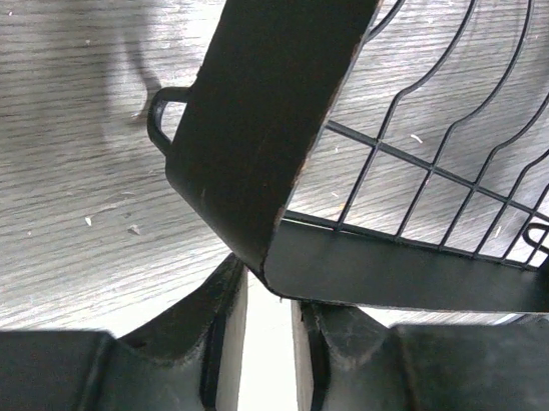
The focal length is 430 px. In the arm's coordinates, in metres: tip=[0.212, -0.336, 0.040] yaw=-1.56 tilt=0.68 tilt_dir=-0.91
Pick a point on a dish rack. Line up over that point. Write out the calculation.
Dish rack: at (456, 212)
Where the gripper would land: (232, 235)
Gap right in the image ≈ 0.141 m
Gap up in the image ≈ -0.027 m (measured parallel to the ground, though from here the point appears above the landing spot)
Image right, in the arm's axes = (cos(yaw), sin(yaw)) = (cos(-1.56), sin(-1.56)) = (0.011, -1.000)
Image up, in the arm's axes = (-sin(yaw), cos(yaw)) = (1.000, 0.011)
Move = gap right × image right + gap up × image up = 0.141 × (0.011, -1.000) + (-0.027) × (1.000, 0.011) = (-0.025, -0.141) m
Target = tip + move = (0.212, -0.336) + (-0.025, -0.141) = (0.187, -0.477) m
Length of the move = √((-0.025)² + (-0.141)²) = 0.143 m
Lined up before the move (within 0.02 m)? 0.143 ≥ 0.02, so no
